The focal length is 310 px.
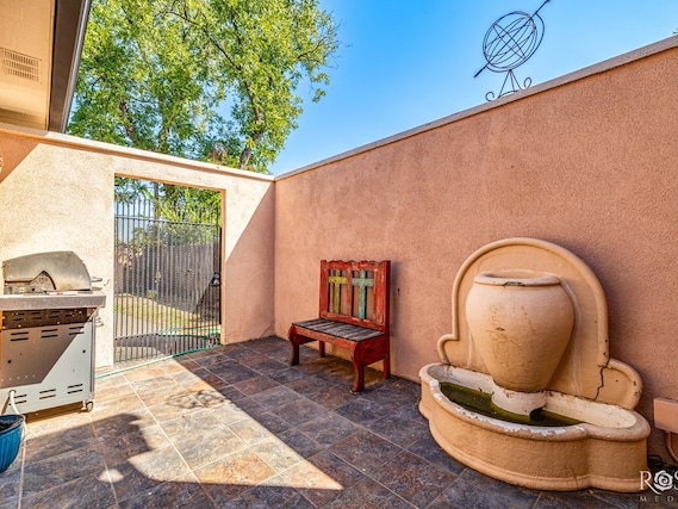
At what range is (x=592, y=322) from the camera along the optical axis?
2275 millimetres

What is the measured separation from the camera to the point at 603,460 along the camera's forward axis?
188cm

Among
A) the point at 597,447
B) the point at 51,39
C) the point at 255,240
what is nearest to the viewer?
the point at 597,447

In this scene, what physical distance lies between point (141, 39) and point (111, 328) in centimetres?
983

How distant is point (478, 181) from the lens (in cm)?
301

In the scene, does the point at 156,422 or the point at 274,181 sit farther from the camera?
the point at 274,181

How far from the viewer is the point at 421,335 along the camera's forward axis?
3.43 meters

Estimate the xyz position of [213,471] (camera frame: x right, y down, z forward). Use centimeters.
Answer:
(-82, 142, 204)

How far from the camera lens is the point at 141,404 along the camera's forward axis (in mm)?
2953

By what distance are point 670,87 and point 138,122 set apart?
40.1 ft

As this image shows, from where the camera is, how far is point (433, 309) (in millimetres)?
3322

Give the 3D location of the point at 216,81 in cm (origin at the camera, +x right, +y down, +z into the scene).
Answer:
(-406, -571, 1030)

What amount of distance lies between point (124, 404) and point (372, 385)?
2441mm

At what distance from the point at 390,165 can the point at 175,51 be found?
31.0 ft

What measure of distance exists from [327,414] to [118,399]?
6.79ft

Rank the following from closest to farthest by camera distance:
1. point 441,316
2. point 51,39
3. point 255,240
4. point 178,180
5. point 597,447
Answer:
1. point 597,447
2. point 51,39
3. point 441,316
4. point 178,180
5. point 255,240

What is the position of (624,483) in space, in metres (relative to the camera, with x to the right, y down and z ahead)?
(1.68, 1.35, 1.85)

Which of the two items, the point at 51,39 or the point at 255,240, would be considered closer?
the point at 51,39

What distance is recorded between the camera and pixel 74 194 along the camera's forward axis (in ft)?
11.6

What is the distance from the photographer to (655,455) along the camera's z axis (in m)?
2.12

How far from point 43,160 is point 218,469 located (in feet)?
12.0

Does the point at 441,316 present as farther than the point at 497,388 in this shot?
Yes

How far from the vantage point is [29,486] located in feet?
6.17
